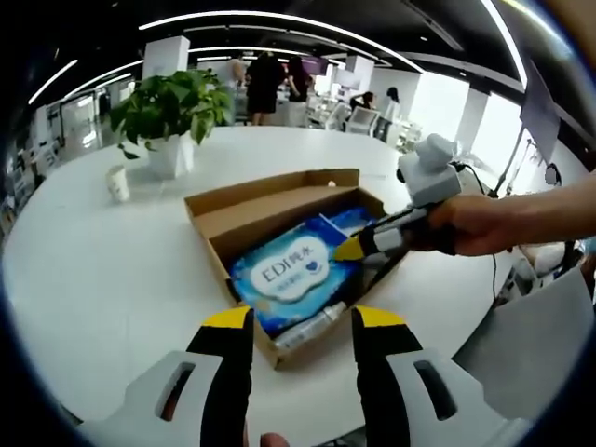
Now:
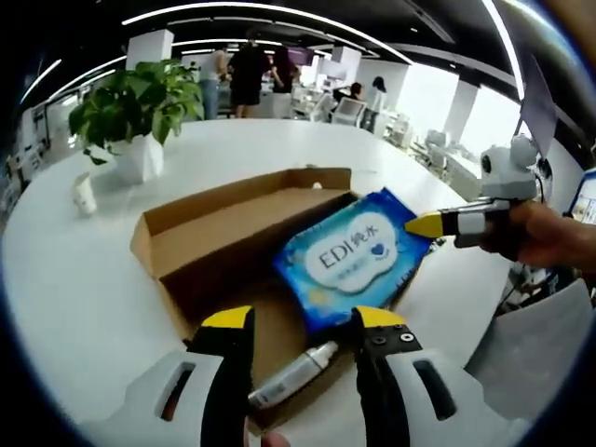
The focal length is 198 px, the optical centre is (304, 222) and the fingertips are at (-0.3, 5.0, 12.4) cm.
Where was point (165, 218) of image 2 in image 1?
[204, 203]
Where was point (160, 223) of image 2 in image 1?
[200, 208]
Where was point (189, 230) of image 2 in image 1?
[227, 212]
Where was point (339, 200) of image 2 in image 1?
[348, 194]
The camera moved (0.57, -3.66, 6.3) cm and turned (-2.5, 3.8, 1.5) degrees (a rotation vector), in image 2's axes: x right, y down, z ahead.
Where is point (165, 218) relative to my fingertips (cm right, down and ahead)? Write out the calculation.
Match in image 1: (204, 203)
Lens distortion: significant, but it mostly cancels in the depth
Corrected for the turn = (204, 203) rotated by (2.5, -3.8, -1.5) degrees = (186, 196)
Shift in y = 196 - 218 = -22 px
Pixels from centre = 196 - 222 = -26 px
Depth = (focal length * move down - pixels from centre * move ahead) / shift = (198 * (-3.66) - (-26) * 6.3) / (-22) = (-724.68 - (-163.8)) / (-22) = -560.88 / (-22) = 25.5 cm
Right of the camera: about -21.9 cm
Down from the camera: about -0.7 cm
Offset = (right, down, depth) - fingertips = (-21.9, -0.7, 25.5) - (-0.3, 5.0, 12.4) = (-21.6, -5.7, 13.1) cm
Between the fingers? no
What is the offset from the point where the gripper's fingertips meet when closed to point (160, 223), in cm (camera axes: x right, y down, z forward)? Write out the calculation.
Match in image 1: (200, 208)
Lens distortion: too large to triangulate
Estimated depth: about 24.7 cm
Right of the camera: about -22.3 cm
Down from the camera: about 0.2 cm
Offset = (right, down, depth) - fingertips = (-22.3, 0.2, 24.7) - (-0.3, 5.0, 12.4) = (-22.0, -4.8, 12.3) cm
Between the fingers? no
